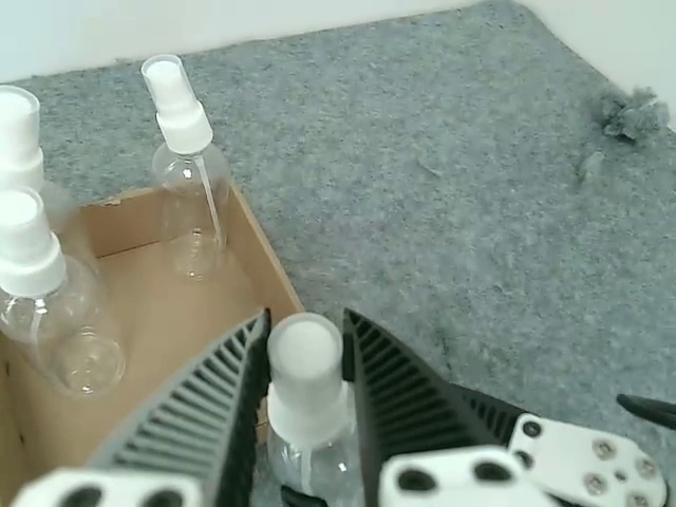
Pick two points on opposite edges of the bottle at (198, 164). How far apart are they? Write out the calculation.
Actual span ≈ 5.1 cm
Endpoints: (152, 171), (225, 161)
Span in pixels = √((225 - 152)² + (171 - 161)²) = 74 px
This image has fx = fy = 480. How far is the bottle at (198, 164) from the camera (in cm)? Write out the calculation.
Depth = focal length · actual span / span in pixels = 480 · 5.1 / 74 = 33.1 cm
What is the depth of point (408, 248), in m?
0.45
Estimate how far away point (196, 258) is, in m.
0.39
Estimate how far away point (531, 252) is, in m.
0.46
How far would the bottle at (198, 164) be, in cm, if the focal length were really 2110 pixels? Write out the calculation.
Depth = focal length · actual span / span in pixels = 2110 · 5.1 / 74 = 145.4 cm
